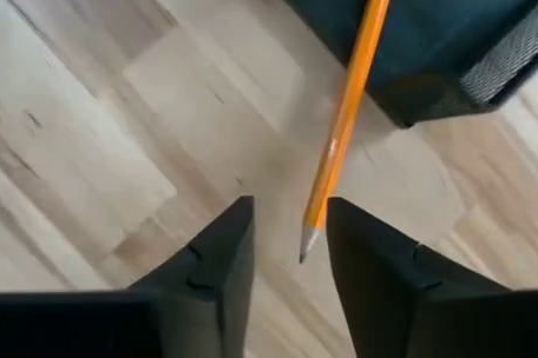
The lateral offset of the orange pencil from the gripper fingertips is 1.6 centimeters right.
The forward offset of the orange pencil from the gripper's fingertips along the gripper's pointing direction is 3.5 centimeters.
